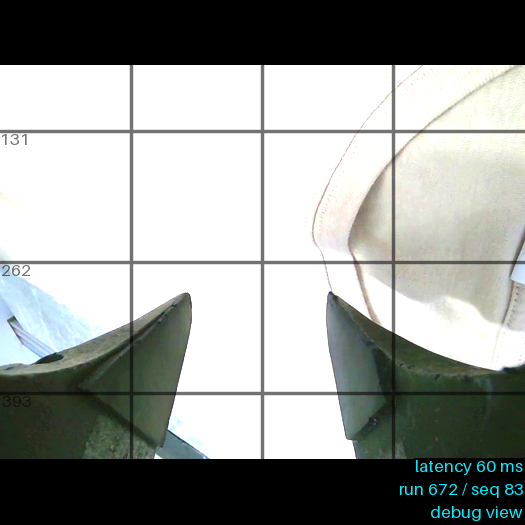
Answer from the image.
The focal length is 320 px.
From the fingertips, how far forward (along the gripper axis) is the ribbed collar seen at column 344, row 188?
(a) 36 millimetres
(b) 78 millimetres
a
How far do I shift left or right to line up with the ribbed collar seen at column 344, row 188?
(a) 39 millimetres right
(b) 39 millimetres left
a
